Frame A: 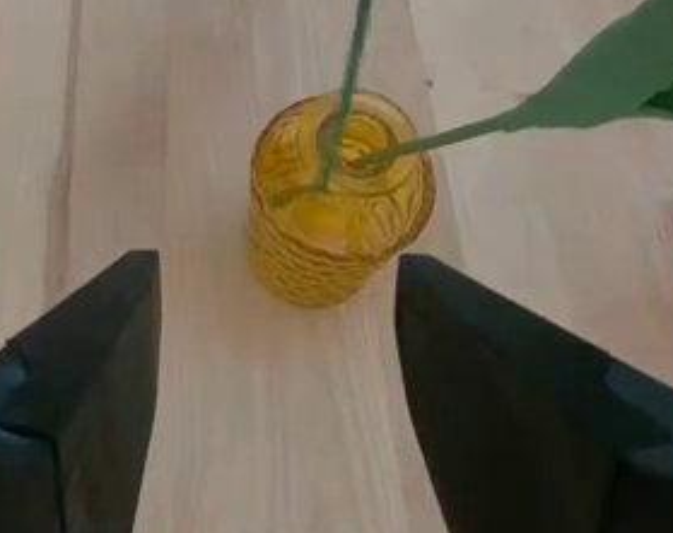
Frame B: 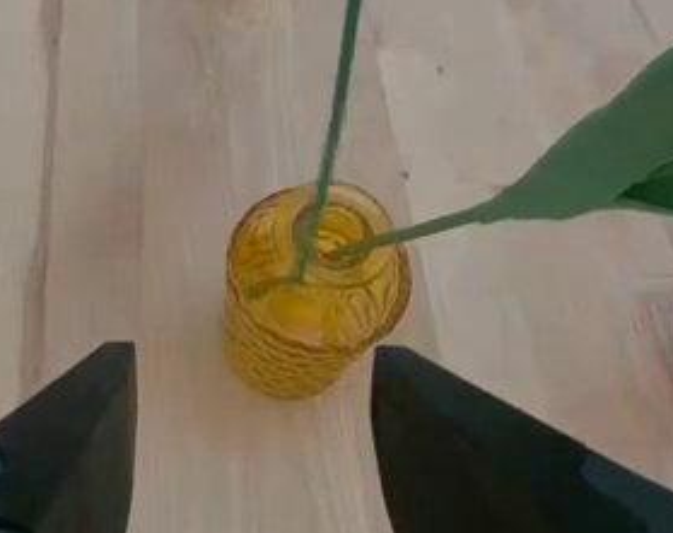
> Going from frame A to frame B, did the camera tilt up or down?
up
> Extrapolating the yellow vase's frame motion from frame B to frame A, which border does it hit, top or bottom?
top
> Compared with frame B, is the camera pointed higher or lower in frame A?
lower
